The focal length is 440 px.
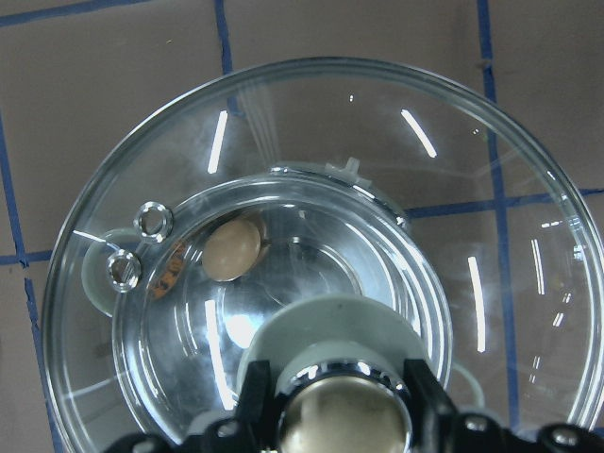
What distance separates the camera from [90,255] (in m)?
0.197

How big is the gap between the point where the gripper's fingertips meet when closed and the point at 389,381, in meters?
0.035

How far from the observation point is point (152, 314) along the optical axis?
22.6 cm

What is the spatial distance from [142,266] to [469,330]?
0.333 meters

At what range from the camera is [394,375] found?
0.438 feet

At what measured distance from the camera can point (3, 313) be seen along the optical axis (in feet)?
1.498

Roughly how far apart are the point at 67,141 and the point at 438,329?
1.276 feet

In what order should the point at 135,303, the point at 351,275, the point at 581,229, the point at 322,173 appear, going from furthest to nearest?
the point at 351,275
the point at 322,173
the point at 135,303
the point at 581,229

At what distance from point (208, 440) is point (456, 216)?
356 mm

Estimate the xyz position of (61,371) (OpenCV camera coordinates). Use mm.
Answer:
(-107, 64, 188)

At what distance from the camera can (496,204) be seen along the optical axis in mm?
413

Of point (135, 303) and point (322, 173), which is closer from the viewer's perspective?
point (135, 303)

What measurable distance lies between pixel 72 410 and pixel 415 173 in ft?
1.095

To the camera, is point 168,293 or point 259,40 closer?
point 168,293

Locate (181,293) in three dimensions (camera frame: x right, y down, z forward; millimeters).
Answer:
(-70, 39, 243)

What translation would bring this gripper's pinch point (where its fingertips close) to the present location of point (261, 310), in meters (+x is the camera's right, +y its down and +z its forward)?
(-0.040, -0.005, 0.117)

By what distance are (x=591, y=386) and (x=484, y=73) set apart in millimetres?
298

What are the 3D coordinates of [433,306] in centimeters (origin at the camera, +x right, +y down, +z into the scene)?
(8.1, 5.3, 28.0)

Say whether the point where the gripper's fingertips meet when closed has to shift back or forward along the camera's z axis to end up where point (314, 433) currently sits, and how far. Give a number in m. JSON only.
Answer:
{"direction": "back", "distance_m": 0.035}

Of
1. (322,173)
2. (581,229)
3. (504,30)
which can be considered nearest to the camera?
(581,229)

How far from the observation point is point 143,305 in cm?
22.0

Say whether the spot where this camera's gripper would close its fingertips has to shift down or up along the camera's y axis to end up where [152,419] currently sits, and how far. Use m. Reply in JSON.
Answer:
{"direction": "down", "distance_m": 0.041}

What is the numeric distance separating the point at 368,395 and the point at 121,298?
0.136m

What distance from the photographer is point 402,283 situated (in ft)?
0.933

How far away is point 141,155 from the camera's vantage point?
0.189 metres

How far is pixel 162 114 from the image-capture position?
0.183 m

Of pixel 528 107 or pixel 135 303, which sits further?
pixel 528 107
